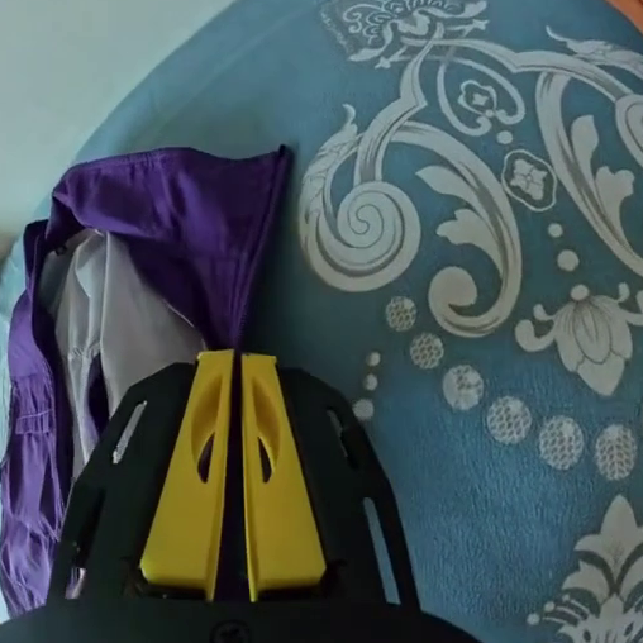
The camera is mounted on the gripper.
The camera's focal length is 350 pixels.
how far is pixel <75, 161> from pixel <310, 93> in real life
(Unit: cm) 46.7 cm
How far back from the lens is pixel <428, 234>? (Unit: cm) 17.3 cm
How far from the camera would you say pixel <75, 161> is? (Unit: cm) 46.2 cm
What's the z-distance of pixel <322, 89> from the camera? (Unit: cm) 22.3 cm
Estimate the distance from the camera to pixel <222, 57>. (Unit: cm) 29.4 cm
What's the camera depth reading for pixel <113, 77>? (Unit: cm) 37.5 cm
Estimate how far pixel <322, 89> lies from pixel <222, 57> in the physical scene. (Unit: cm) 15.5 cm
